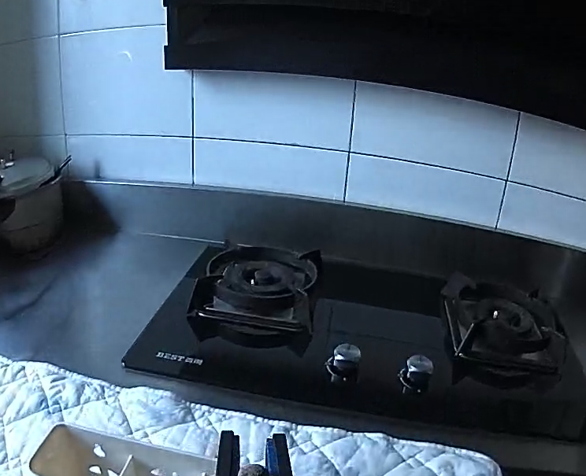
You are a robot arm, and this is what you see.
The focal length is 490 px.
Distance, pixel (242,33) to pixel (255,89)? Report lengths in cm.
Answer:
about 13.0 cm
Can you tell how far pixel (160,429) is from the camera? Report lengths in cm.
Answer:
about 51.7 cm
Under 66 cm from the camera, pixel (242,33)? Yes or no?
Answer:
no
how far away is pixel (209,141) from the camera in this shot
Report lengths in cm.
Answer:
about 101.0 cm
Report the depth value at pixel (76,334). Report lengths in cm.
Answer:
about 71.2 cm
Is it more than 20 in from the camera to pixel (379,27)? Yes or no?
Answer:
yes
